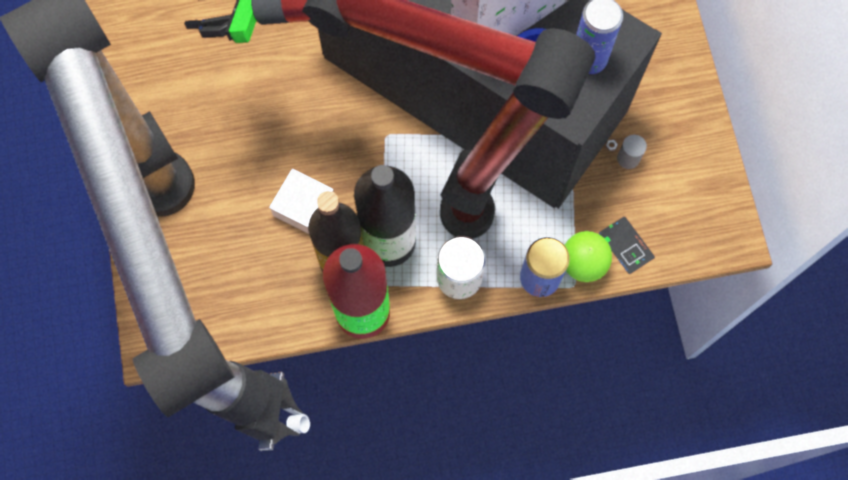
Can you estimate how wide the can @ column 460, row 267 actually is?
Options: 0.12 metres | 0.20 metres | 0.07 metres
0.07 metres
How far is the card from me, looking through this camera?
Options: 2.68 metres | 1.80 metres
1.80 metres
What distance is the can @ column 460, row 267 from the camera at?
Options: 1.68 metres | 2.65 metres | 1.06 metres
1.68 metres
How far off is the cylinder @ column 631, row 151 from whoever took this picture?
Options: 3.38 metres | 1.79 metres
1.79 metres
